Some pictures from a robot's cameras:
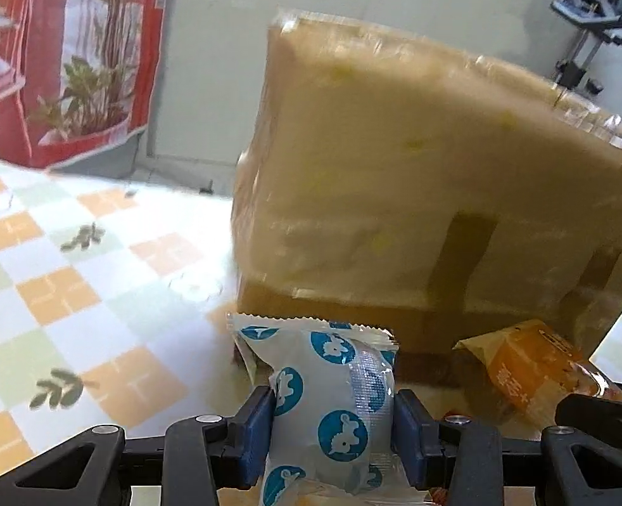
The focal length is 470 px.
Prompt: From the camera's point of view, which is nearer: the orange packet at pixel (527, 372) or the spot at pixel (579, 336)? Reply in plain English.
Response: The orange packet at pixel (527, 372).

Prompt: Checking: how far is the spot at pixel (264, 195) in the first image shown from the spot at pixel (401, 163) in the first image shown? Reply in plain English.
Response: About 73 millimeters apart.

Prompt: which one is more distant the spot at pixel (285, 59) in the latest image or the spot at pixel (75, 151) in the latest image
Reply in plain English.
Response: The spot at pixel (75, 151) in the latest image is deeper.

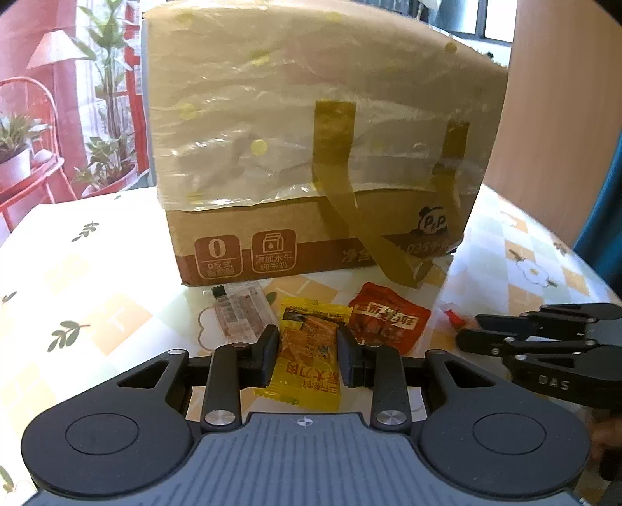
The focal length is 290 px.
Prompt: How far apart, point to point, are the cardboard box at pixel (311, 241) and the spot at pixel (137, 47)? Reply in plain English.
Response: Close to 1317 millimeters.

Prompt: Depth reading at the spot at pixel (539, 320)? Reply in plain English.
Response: Estimated at 177 millimeters.

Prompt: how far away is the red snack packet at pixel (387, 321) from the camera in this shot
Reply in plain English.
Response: About 211 millimeters from the camera.

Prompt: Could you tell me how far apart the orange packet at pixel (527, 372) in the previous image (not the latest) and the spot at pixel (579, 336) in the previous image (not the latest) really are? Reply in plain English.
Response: It's about 162 millimeters.

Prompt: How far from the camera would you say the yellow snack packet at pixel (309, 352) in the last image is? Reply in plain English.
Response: Estimated at 141 millimeters.

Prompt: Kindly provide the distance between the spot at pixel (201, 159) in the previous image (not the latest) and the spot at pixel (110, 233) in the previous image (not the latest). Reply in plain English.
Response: approx 1343 millimeters

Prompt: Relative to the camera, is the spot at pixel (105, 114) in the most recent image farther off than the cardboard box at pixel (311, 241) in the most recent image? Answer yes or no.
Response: Yes

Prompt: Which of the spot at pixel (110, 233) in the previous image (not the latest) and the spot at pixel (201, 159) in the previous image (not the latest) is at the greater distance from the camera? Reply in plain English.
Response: The spot at pixel (201, 159) in the previous image (not the latest) is further.

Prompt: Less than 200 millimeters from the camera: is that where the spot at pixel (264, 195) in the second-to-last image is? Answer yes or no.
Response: No

